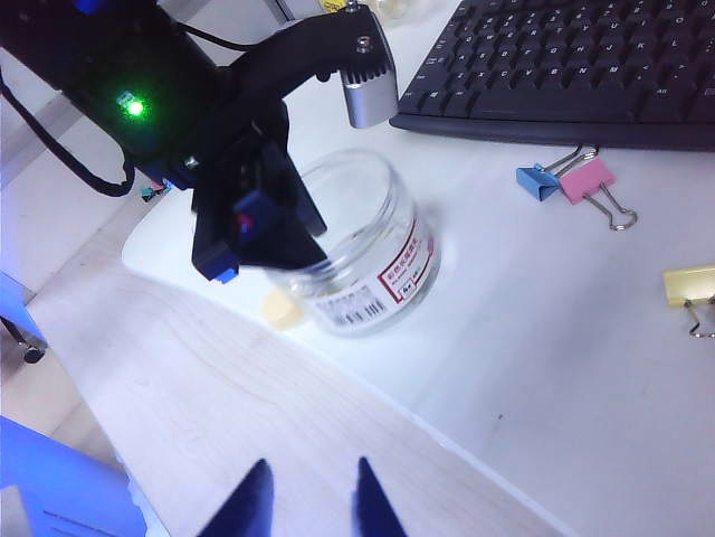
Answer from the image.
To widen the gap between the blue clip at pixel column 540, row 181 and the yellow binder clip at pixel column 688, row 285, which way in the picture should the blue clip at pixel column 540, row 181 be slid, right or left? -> left
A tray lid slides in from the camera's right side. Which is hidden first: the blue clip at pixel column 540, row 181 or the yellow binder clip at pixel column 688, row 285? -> the yellow binder clip
